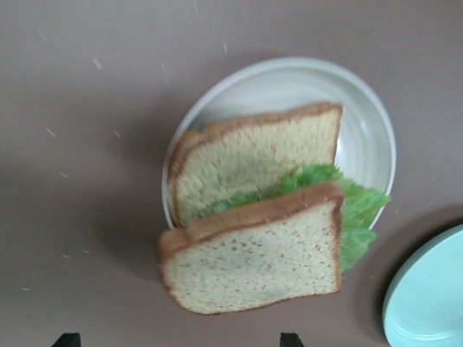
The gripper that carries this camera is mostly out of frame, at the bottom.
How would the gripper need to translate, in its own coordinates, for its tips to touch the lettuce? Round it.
Right by 6 in / up by 2 in / forward by 5 in.
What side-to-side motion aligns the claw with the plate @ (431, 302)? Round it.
Right by 11 in.
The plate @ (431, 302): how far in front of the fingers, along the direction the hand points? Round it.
9 in.
